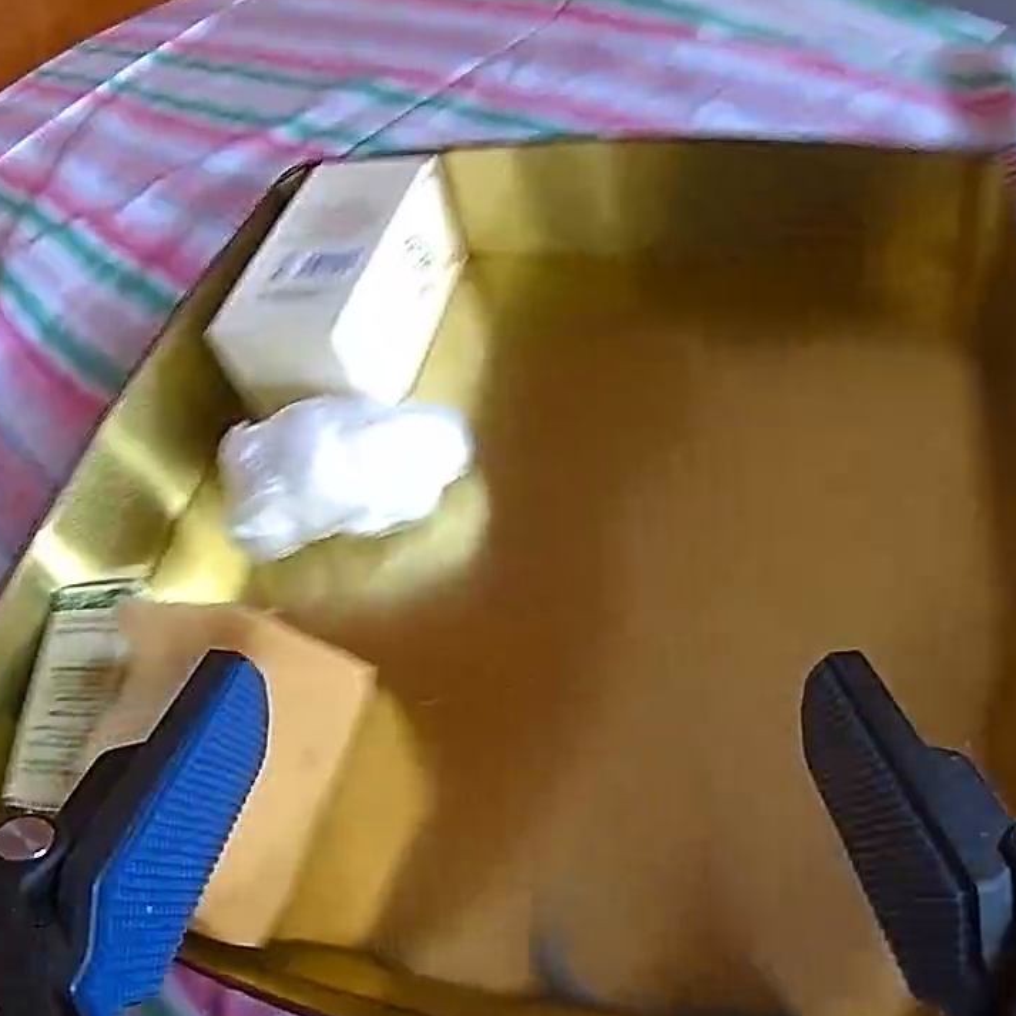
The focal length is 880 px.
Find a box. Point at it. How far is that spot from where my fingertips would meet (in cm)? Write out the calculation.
Where the fingertips would meet: pixel (540, 658), depth ≈ 12.9 cm
Box: pixel (334, 308), depth ≈ 27.0 cm
Ahead = object depth - fingertip depth = 27.0 - 12.9 = 14.1 cm
Right of the fingertips ≈ -6.4 cm
Down from the fingertips ≈ -7.1 cm
Straight-line distance = sqrt(ahead^2 + right^2 + down^2) = sqrt(14.1^2 + (-6.4)^2 + (-7.1)^2) = 17.0 cm
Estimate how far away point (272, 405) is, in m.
0.30
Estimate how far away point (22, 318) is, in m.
0.40
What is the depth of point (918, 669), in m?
0.21
